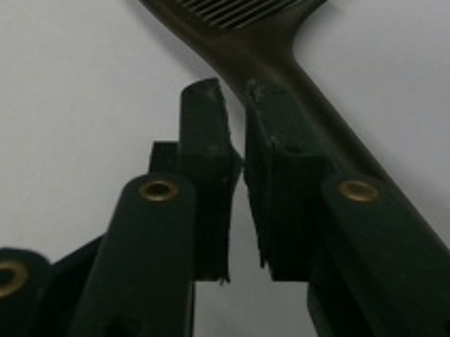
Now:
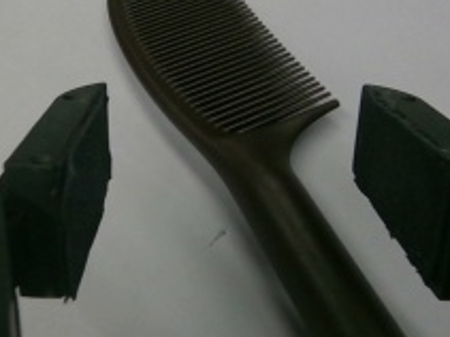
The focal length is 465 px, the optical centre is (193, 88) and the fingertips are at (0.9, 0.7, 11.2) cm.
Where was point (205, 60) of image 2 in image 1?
out of view
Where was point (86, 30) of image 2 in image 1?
out of view
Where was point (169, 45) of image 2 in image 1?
out of view
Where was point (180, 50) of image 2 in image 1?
out of view
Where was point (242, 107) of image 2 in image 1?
[237, 2]
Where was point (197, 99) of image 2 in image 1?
out of view
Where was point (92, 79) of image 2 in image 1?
out of view
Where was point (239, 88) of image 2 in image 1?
out of view
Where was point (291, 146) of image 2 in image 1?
[293, 36]
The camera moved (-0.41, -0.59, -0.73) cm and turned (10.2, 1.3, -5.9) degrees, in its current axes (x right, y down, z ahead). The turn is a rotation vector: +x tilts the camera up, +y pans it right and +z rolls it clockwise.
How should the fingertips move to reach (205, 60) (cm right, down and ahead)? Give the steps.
Match in image 1: out of view, so can't triangulate
Depth by eye ≈ 16.3 cm
Right of the camera = (x - centre x) × depth / focal length = (205 - 193) × 16.3 / 465 = 0.4 cm
Down from the camera = (y - centre y) × depth / focal length = (60 - 88) × 16.3 / 465 = -1.0 cm
From the fingertips = (right, down, depth) - fingertips = (0.4, -1.0, 16.3) - (0.9, 0.7, 11.2) = (-0.5, -1.7, 5.1) cm
Would the fingertips close on that exact spot? no
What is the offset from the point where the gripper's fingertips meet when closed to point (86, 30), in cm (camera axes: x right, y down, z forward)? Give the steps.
Match in image 1: out of view, so can't triangulate
Depth by eye ≈ 18.6 cm
Right of the camera = (x - centre x) × depth / focal length = (86 - 193) × 18.6 / 465 = -4.3 cm
Down from the camera = (y - centre y) × depth / focal length = (30 - 88) × 18.6 / 465 = -2.3 cm
From the fingertips = (right, down, depth) - fingertips = (-4.3, -2.3, 18.6) - (0.9, 0.7, 11.2) = (-5.2, -3.0, 7.4) cm
Would the fingertips close on that exact spot? no
